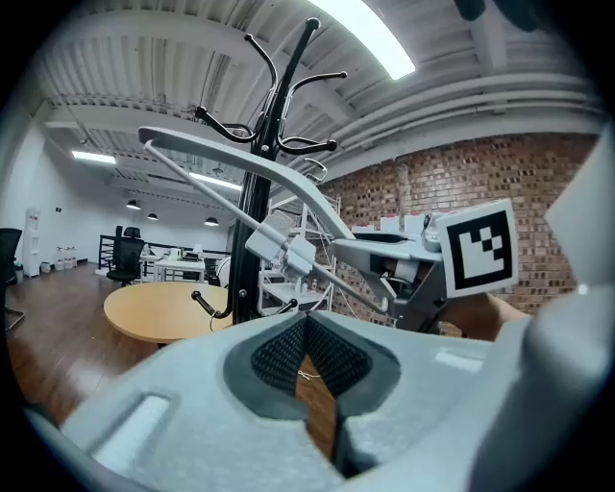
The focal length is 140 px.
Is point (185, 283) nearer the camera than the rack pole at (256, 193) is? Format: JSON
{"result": false}
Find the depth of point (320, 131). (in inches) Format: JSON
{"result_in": 72.5}
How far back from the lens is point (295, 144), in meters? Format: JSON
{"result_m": 2.177}
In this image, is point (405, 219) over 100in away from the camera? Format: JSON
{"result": false}
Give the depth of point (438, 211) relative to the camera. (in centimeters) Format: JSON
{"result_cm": 103.6}
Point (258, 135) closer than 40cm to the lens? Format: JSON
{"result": true}
